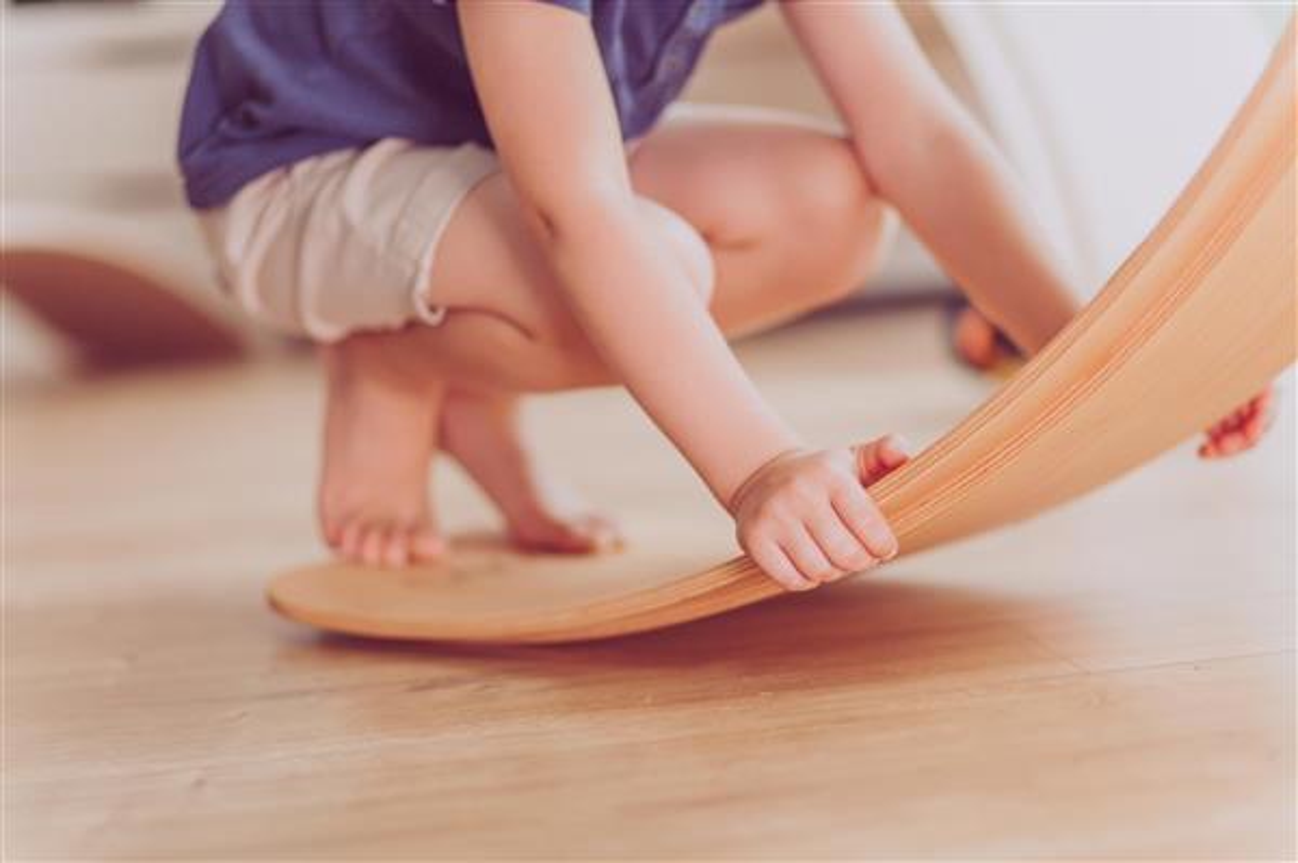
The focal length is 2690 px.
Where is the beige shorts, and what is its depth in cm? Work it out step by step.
Position in the image: (342, 236)
Endpoints: (223, 284), (498, 169)
Size in pixels = √((498 - 223)² + (284 - 169)²) = 298 px
True size ≈ 16.7 cm
Distance = focal length · true size / size in pixels = 2690 · 16.7 / 298 = 150.7 cm
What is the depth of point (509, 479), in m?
1.694
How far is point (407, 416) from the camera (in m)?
1.626
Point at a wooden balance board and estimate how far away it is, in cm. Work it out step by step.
Position in the image: (978, 468)
Endpoints: (286, 615), (1290, 269)
Size in pixels = √((1290 - 286)² + (615 - 269)²) = 1062 px
True size ≈ 49.2 cm
Distance = focal length · true size / size in pixels = 2690 · 49.2 / 1062 = 124.6 cm
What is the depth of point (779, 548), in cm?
124.8
